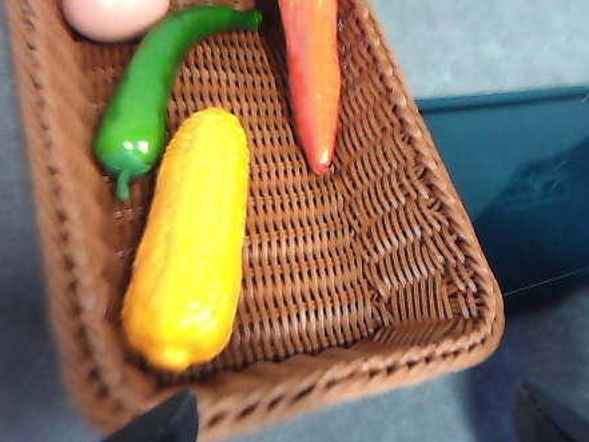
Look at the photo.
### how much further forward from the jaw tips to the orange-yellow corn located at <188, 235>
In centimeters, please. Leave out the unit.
14.3

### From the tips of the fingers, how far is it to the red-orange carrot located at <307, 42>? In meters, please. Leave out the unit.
0.278

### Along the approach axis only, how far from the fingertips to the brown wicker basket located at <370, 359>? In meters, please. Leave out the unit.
0.121

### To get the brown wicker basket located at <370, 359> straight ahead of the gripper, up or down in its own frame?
down

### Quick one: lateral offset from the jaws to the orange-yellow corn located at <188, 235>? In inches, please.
2.9 left

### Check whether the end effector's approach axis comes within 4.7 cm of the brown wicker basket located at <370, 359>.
No.

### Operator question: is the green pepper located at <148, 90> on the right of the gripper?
No.

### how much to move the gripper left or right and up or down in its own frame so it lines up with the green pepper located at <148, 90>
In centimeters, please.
10.7 left / 4.2 up

